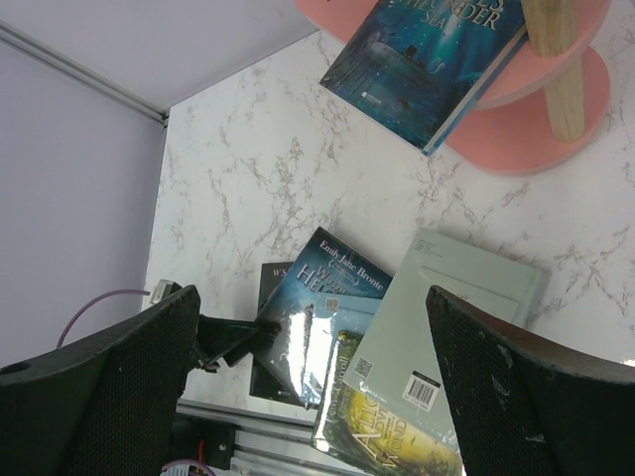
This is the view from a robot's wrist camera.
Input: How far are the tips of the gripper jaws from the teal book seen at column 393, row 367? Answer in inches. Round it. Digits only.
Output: 13
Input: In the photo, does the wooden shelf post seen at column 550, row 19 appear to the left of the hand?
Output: nope
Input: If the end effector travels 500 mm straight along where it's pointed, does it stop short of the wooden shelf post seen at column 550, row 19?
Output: nope
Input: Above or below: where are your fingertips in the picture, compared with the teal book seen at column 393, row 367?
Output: above
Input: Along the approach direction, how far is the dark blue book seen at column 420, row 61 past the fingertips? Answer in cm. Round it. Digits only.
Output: 26
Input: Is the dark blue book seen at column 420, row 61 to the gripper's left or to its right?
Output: right
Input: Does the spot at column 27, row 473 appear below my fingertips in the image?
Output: yep
